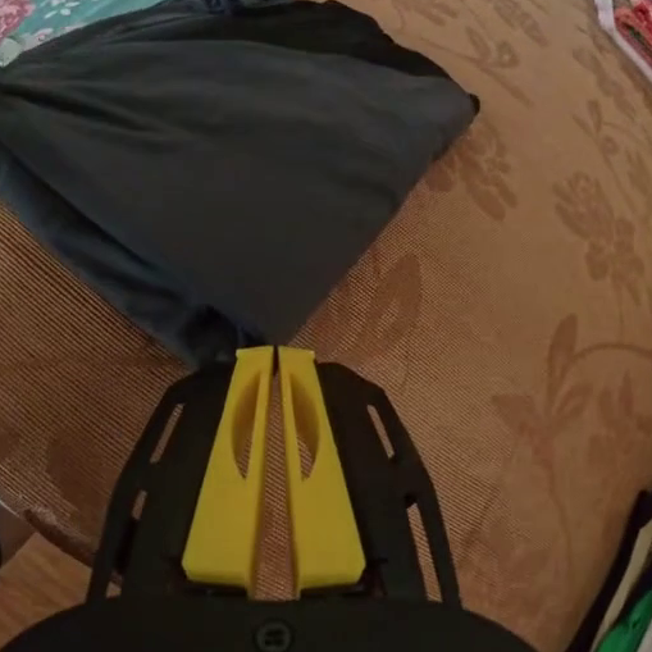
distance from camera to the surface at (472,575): 0.27 m
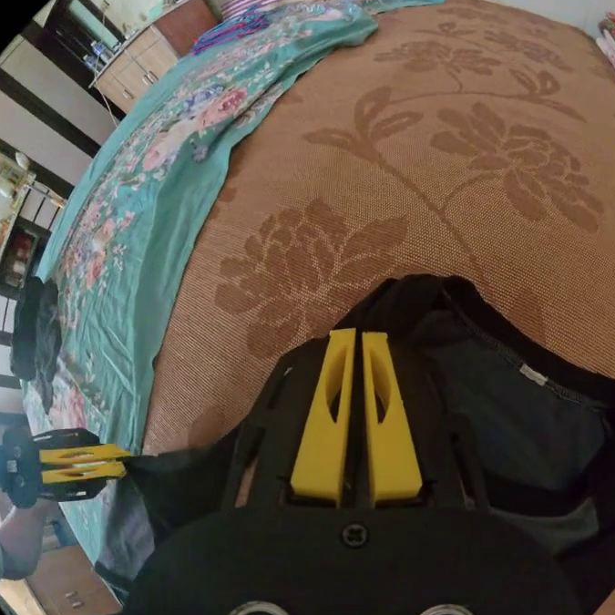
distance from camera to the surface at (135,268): 0.36 m
